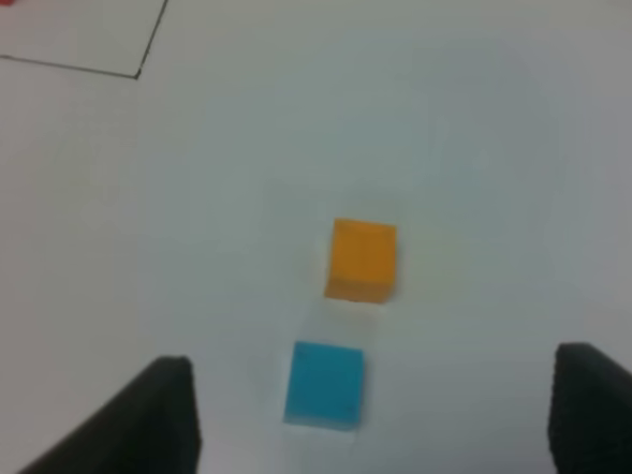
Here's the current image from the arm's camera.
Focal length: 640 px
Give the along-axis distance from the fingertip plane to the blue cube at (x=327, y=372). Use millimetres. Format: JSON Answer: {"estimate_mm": 205}
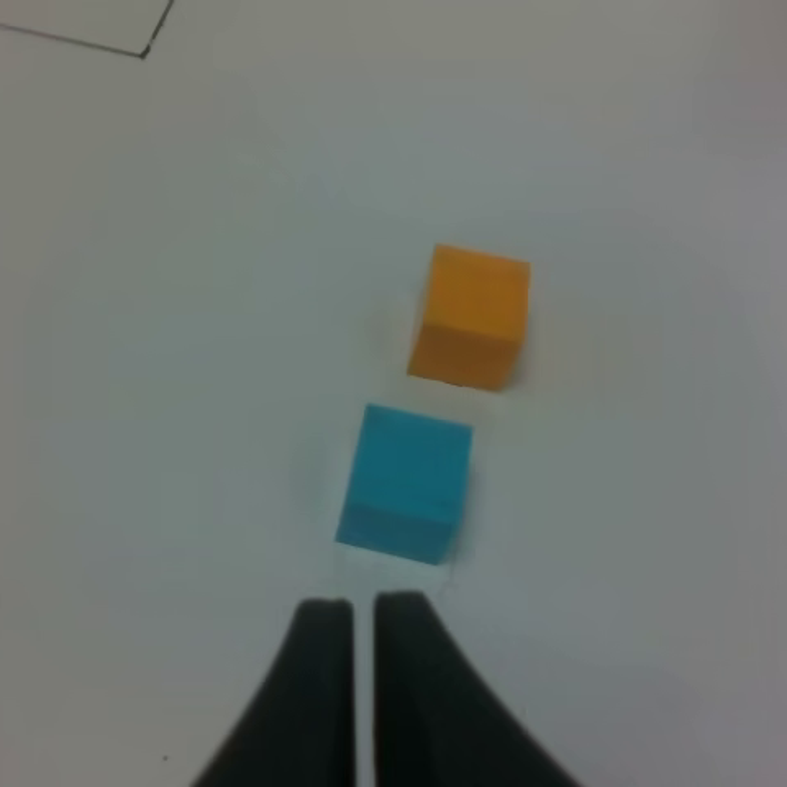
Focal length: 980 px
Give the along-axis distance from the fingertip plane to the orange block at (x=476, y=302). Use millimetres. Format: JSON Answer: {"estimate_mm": 275}
